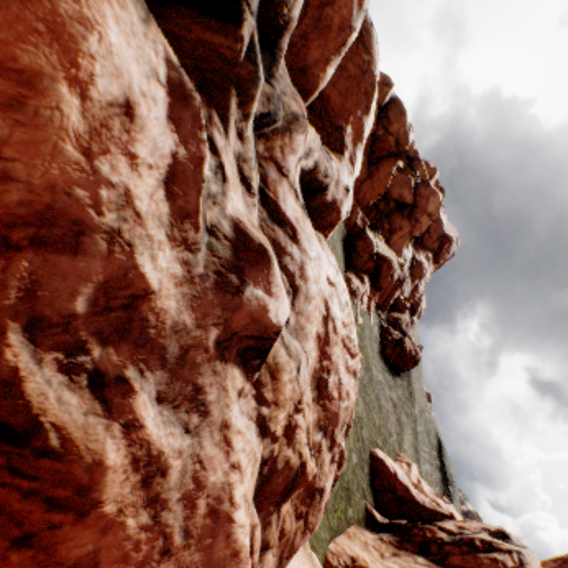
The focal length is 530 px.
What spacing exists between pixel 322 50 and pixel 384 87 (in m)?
55.5

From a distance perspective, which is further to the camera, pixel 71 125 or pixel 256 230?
pixel 256 230

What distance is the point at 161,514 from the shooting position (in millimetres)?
3768

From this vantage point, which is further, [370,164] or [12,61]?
[370,164]

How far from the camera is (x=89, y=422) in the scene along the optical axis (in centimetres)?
323

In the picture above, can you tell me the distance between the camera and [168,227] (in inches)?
143

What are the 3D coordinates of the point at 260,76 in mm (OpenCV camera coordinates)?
(-154, -1537, 4409)

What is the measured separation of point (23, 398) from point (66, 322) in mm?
485

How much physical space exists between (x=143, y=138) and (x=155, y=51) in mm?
502

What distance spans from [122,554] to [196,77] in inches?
134

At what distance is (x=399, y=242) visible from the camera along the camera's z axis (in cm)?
7312

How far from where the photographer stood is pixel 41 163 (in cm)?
286

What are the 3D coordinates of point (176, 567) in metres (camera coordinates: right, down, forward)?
(-0.87, 2.28, 3.98)

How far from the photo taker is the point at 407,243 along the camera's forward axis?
74877 millimetres

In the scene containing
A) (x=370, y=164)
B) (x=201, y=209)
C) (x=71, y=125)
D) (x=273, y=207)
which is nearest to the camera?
(x=71, y=125)

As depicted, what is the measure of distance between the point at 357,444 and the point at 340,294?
132 feet

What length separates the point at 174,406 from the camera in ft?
12.8

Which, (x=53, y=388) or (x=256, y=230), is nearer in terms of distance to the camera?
(x=53, y=388)

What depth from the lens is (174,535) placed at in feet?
12.8

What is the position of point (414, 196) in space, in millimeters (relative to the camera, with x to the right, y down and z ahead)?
(18007, -11389, 73313)

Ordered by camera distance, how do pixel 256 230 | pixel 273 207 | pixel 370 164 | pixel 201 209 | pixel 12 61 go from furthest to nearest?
pixel 370 164
pixel 273 207
pixel 256 230
pixel 201 209
pixel 12 61

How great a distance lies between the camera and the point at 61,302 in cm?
310

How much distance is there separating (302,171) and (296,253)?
1326 mm
